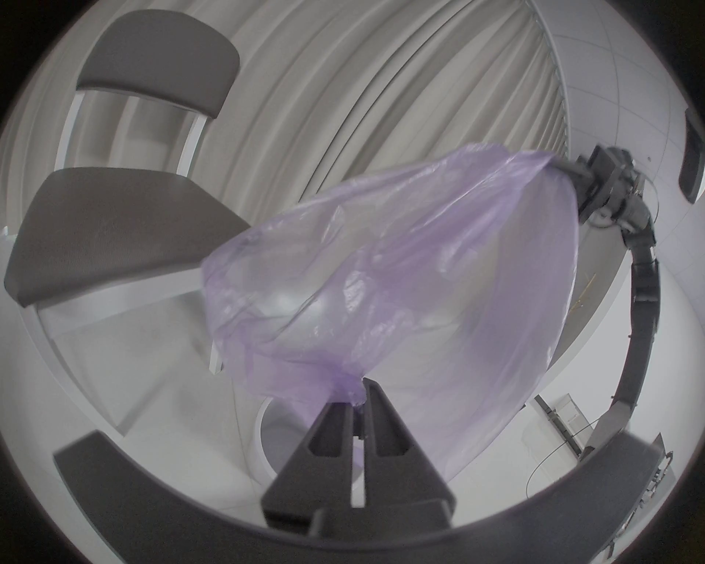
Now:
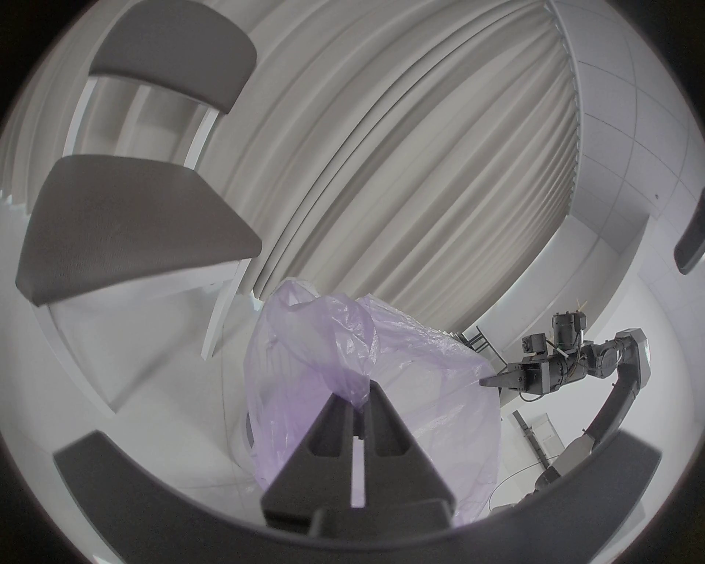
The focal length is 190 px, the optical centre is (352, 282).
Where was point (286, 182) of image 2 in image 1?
[282, 182]
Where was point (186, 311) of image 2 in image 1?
[190, 325]
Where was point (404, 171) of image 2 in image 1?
[399, 160]
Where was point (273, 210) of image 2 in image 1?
[272, 212]
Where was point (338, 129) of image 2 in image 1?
[329, 122]
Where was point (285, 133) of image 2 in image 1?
[276, 131]
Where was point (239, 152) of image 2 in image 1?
[231, 157]
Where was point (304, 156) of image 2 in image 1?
[298, 154]
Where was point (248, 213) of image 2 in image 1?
[246, 218]
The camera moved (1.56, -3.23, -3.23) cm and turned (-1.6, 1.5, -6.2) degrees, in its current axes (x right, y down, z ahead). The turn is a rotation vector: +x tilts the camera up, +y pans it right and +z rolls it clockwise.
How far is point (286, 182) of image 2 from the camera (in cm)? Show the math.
In image 1: (282, 182)
Lens distortion: too large to triangulate
Depth: about 57.8 cm
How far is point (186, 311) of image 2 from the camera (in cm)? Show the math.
In image 1: (190, 325)
Lens distortion: too large to triangulate
Depth: about 55.5 cm
